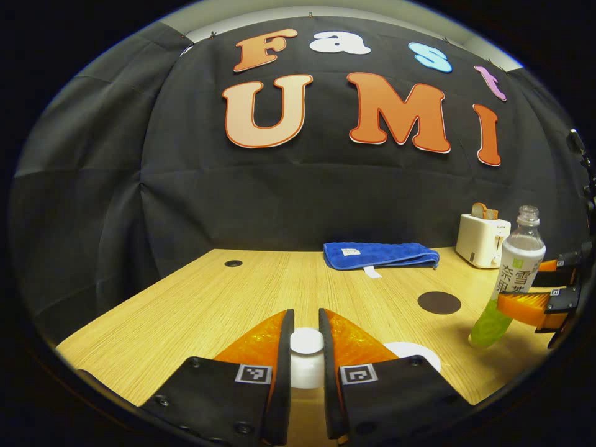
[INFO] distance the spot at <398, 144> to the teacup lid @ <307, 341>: 671mm
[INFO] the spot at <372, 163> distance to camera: 586mm
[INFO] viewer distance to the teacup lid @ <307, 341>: 102mm
